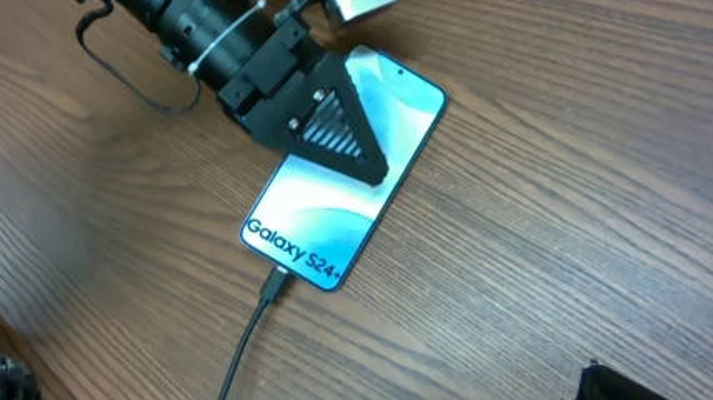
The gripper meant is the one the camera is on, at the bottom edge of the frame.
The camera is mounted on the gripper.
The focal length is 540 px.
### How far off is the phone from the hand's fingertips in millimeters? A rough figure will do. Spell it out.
two hundred seventy-six millimetres

